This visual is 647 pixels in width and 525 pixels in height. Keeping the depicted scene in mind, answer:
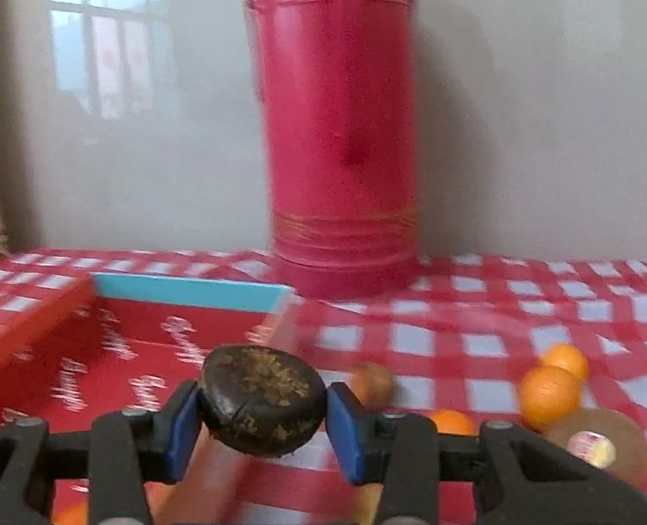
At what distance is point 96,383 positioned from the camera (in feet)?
0.98

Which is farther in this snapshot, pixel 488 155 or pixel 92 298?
pixel 488 155

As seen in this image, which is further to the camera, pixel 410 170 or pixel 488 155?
pixel 488 155

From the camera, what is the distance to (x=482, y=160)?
0.51 m

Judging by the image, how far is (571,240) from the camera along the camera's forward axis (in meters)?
0.51

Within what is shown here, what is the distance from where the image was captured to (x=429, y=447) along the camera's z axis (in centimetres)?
8.1

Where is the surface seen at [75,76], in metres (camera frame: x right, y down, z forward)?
(-0.328, -0.258, 0.556)

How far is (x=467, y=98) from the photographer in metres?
0.49

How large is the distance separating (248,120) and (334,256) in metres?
0.23

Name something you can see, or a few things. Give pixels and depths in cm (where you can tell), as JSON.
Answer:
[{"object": "tall pink thermos", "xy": [339, 111], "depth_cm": 35.5}, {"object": "colourful cardboard box", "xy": [188, 294], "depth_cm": 33.5}, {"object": "orange", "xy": [74, 518]}, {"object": "small brown fruit", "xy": [371, 382], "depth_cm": 26.9}, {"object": "dark brown wrinkled fruit", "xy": [263, 400], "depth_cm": 12.0}, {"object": "stickered kiwi", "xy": [600, 441], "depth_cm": 18.3}]

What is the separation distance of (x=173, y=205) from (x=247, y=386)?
0.51 metres

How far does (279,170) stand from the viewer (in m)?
0.41

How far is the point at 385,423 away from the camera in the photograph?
96mm

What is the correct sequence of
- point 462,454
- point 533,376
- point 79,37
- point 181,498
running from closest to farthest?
point 462,454, point 181,498, point 533,376, point 79,37

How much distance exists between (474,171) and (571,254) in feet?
0.51

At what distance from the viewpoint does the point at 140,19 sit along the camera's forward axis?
1.696 ft

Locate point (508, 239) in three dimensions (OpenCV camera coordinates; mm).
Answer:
(214, -28, 527)

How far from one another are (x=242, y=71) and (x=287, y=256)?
0.786ft
